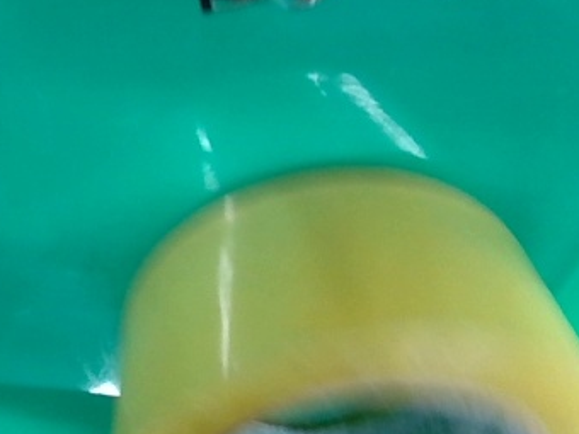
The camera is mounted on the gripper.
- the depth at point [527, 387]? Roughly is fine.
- Approximately 119 mm
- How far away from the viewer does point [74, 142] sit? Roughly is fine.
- Approximately 134 mm
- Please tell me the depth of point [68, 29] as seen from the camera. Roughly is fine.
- Approximately 120 mm
